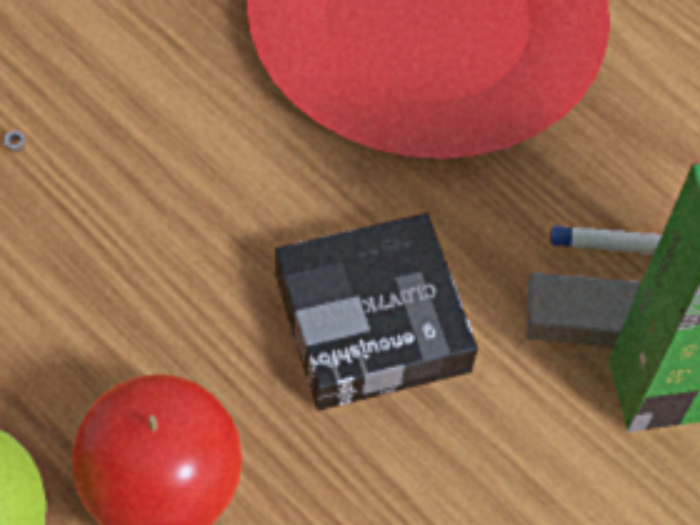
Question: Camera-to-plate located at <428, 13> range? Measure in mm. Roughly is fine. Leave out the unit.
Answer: 900

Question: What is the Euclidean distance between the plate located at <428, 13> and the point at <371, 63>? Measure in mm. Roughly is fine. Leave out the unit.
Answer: 46

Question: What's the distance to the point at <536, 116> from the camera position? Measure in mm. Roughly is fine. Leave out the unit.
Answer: 861

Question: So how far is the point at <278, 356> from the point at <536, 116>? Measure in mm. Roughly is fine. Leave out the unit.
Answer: 185

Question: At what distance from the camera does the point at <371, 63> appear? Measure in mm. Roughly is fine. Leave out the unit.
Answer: 882

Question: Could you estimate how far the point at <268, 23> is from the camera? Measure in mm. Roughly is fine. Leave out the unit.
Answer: 880

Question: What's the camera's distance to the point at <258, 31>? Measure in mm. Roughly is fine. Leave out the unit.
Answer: 876

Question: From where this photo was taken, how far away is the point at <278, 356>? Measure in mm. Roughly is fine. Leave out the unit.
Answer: 803

